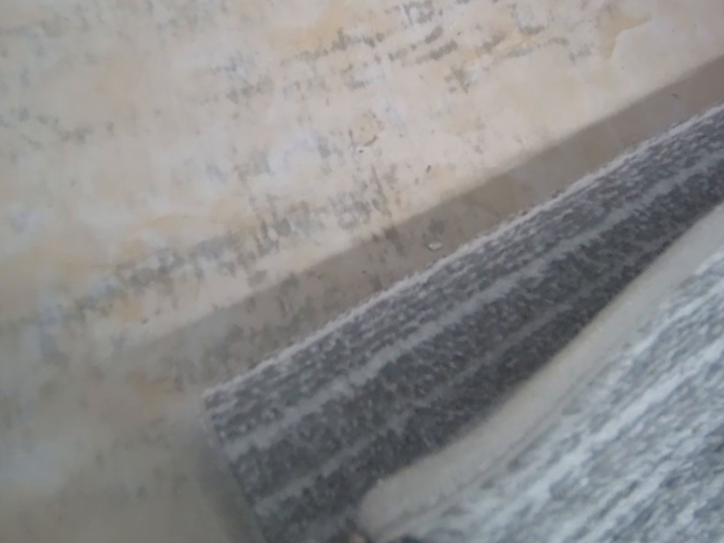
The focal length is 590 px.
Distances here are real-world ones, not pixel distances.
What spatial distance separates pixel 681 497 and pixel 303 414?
9.3cm

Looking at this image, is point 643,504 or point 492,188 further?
point 492,188

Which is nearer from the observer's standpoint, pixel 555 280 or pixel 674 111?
pixel 555 280

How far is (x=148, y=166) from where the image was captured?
142 millimetres

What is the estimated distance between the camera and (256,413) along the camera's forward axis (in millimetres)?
136

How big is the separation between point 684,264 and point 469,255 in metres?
0.050

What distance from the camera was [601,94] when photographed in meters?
0.183

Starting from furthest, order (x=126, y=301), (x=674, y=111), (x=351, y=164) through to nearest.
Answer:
(x=674, y=111)
(x=351, y=164)
(x=126, y=301)

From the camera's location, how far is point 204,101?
148 mm

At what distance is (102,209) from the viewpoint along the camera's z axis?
137 millimetres

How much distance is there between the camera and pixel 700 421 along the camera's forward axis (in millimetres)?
152

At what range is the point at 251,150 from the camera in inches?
5.87

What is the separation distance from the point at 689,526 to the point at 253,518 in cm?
10.4

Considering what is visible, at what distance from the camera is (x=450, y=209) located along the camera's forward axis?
0.528 feet

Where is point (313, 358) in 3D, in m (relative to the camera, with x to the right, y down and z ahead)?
(-0.012, 0.019, 0.142)

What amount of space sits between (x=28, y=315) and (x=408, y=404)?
0.088 metres

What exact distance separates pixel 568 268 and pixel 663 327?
2.7 cm

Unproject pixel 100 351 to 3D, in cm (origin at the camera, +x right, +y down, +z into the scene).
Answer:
(-5.8, 1.6, 13.2)

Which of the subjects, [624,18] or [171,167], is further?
[624,18]

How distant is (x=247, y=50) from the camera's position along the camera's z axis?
0.154 m

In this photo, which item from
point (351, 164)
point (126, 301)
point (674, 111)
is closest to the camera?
point (126, 301)

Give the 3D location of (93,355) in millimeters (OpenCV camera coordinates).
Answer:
(-60, 17, 132)

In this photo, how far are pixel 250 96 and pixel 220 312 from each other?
0.177 ft
